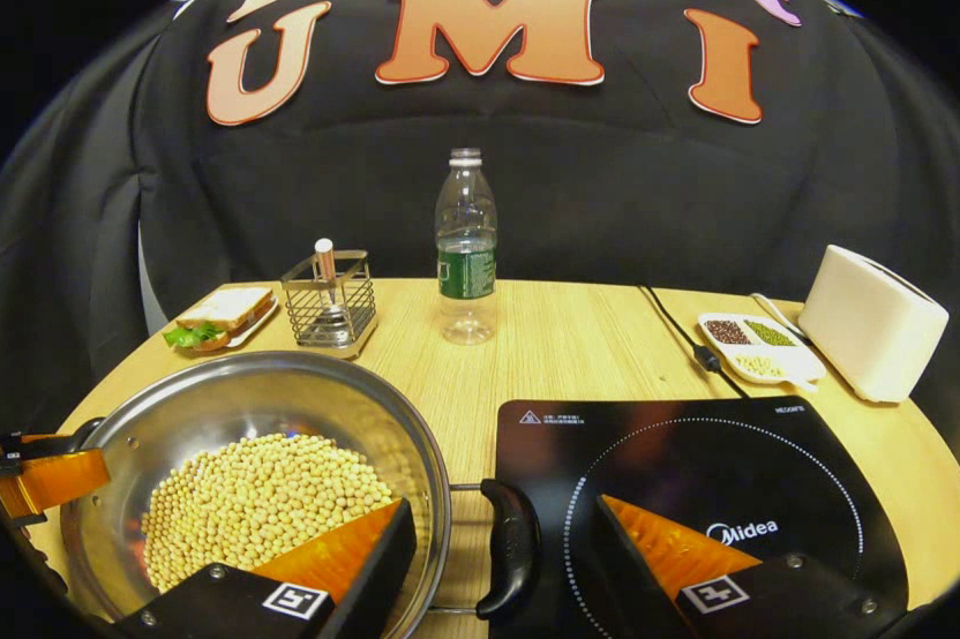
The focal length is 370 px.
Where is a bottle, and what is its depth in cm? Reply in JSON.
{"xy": [466, 200], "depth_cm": 32.9}
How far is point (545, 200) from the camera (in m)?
0.553
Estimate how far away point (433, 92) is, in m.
0.439
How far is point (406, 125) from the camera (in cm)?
47.1
